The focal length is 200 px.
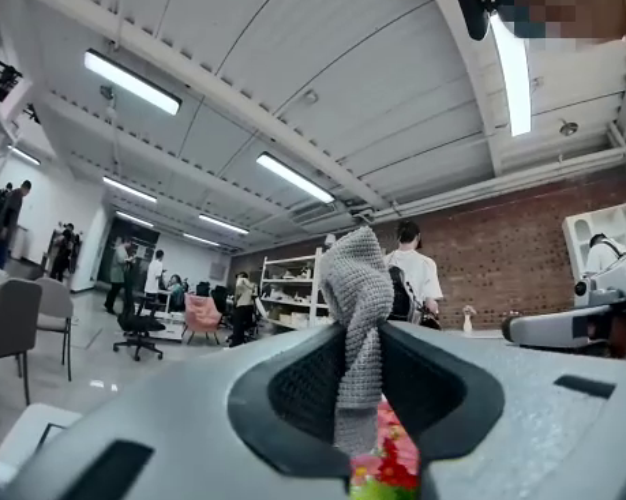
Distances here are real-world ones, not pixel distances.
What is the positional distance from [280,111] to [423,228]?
2689 mm

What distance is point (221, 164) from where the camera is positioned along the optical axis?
3253 millimetres

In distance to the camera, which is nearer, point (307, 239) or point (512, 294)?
point (512, 294)

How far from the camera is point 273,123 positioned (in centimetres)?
210.8

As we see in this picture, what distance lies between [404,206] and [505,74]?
2.317 metres

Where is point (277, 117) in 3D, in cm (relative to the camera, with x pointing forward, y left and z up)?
(213.1, 46.7, 150.4)

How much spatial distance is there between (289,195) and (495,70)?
3.681m

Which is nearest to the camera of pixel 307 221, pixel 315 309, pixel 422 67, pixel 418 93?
pixel 422 67

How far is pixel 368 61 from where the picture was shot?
1302mm

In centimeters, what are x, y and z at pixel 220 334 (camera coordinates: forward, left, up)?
(479.9, 222.8, -200.9)

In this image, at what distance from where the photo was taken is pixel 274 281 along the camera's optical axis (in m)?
4.623

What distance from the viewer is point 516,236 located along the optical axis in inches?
74.53

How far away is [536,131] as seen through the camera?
126.4 centimetres

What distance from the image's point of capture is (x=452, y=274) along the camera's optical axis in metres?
2.525

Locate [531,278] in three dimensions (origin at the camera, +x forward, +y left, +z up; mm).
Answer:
(1686, -2625, -463)

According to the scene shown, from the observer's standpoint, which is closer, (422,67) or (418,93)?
(422,67)

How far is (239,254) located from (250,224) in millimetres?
1484

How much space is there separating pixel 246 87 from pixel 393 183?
2465 millimetres

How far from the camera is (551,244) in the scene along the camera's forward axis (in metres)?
1.519

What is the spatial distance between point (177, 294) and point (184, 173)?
10.816 ft

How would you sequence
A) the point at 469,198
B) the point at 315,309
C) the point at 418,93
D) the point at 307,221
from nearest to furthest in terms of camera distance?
the point at 418,93 < the point at 469,198 < the point at 315,309 < the point at 307,221

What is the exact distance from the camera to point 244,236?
5.890 metres

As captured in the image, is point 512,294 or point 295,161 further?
point 295,161
